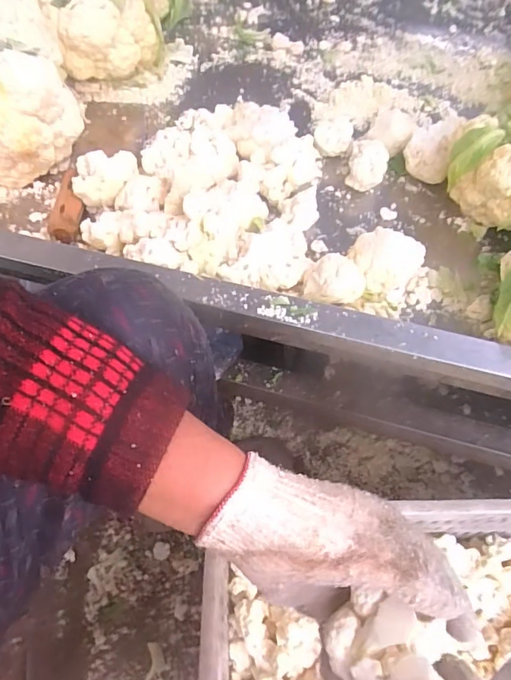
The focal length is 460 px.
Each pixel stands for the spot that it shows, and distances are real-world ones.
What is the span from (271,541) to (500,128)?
0.48 meters

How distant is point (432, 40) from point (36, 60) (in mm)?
638

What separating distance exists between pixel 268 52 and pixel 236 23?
0.11m

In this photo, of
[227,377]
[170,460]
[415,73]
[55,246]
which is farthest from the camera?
[415,73]

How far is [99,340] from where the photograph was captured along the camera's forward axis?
0.975 feet

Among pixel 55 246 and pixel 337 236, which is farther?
pixel 337 236

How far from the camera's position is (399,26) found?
2.721 feet

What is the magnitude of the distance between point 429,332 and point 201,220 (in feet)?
0.85

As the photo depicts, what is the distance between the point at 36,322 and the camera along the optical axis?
28.0 centimetres

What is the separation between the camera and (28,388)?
26.4cm

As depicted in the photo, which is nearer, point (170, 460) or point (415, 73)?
point (170, 460)

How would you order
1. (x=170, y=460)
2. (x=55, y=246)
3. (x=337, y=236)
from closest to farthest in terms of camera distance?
(x=170, y=460) → (x=55, y=246) → (x=337, y=236)

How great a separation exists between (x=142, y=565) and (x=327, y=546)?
0.55 metres

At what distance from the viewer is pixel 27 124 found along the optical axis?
0.50m

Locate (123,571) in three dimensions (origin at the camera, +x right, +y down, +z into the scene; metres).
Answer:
(-0.199, 0.349, 0.700)

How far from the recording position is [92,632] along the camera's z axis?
25.98 inches

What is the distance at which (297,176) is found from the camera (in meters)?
0.55

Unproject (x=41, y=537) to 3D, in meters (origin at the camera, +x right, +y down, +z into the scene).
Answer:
(-0.168, 0.155, 0.364)

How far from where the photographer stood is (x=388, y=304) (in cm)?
48.1

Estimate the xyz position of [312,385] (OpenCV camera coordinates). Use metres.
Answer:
(0.074, 0.059, 0.602)

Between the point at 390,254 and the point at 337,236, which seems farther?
the point at 337,236

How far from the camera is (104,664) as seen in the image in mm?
641

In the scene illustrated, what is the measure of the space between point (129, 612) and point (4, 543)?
1.378 ft
